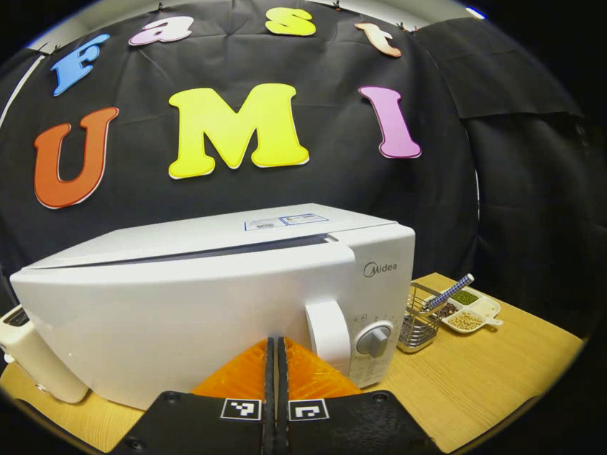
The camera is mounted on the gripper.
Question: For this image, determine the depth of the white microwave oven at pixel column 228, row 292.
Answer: Approximately 12 cm

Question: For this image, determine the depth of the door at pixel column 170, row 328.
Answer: Approximately 12 cm

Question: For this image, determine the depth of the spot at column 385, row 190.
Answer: Approximately 61 cm

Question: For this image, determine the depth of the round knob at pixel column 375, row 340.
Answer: Approximately 17 cm

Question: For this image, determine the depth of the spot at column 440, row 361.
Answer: Approximately 24 cm

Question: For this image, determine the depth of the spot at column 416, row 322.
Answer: Approximately 27 cm

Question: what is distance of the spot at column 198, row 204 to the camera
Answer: Approximately 47 cm

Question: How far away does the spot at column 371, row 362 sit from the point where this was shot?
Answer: Approximately 19 cm

